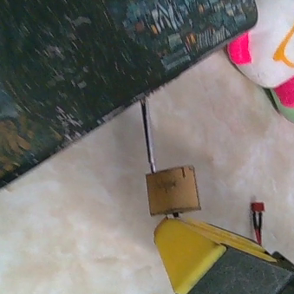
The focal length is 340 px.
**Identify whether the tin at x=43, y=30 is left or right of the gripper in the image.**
left

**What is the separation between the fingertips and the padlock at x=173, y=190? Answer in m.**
roughly 0.109 metres

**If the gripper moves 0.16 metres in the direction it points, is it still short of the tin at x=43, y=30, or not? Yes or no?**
no

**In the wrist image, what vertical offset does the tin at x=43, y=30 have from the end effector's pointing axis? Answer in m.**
0.051 metres up

